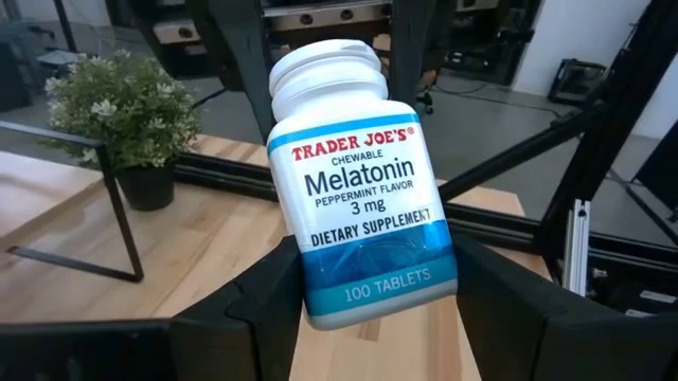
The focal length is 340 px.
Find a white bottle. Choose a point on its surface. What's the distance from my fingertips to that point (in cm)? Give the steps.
Where the fingertips would meet: pixel (374, 253), depth ≈ 11.0 cm
White bottle: pixel (346, 144), depth ≈ 9.9 cm
Ahead = object depth − fingertip depth = 9.9 − 11.0 = -1.1 cm
Right of the fingertips ≈ -0.9 cm
Down from the fingertips ≈ -3.3 cm
Straight-line distance = √(ahead² + right² + down²) = √((-1.1)² + (-0.9)² + (-3.3)²) = 3.6 cm
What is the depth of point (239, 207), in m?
0.561
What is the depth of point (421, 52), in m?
0.139
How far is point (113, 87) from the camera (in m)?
0.413
